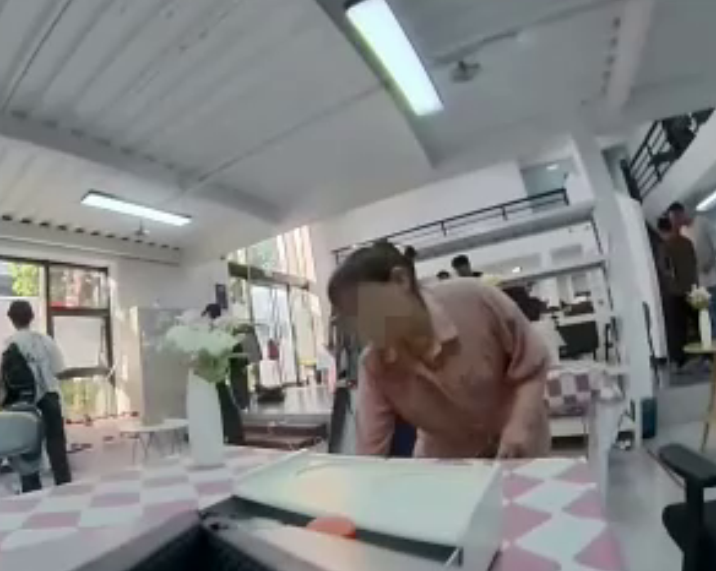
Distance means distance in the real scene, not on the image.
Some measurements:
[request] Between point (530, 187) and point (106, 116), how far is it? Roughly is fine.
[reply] 7.2 metres
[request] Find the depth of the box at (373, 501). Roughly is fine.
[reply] 0.3 metres
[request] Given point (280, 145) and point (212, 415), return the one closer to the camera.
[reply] point (212, 415)
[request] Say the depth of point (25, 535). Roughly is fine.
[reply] 0.3 metres
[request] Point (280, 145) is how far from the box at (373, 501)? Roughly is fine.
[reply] 3.4 metres
